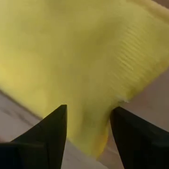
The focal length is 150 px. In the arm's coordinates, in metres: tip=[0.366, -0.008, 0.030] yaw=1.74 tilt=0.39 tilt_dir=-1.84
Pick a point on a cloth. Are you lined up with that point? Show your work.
Cloth: pixel (87, 56)
Going straight down, the gripper lands at: (96, 103)
Offset right in the picture ~ -0.012 m
Offset up in the picture ~ 0.039 m
Picture right, in the arm's axes = (cos(yaw), sin(yaw)) = (cos(1.74), sin(1.74)) = (-0.168, 0.986)
Picture up, in the arm's axes = (-sin(yaw), cos(yaw)) = (-0.986, -0.168)
Move = offset right * picture right + offset up * picture up = -0.012 * (-0.168, 0.986) + 0.039 * (-0.986, -0.168) = (-0.036, -0.018) m
Target = tip + move = (0.366, -0.008) + (-0.036, -0.018) = (0.330, -0.026) m
Distance to move = sqrt((-0.036)**2 + (-0.018)**2) = 0.040 m
Lined up (within 0.02 m)? 0.040 >= 0.02, so no
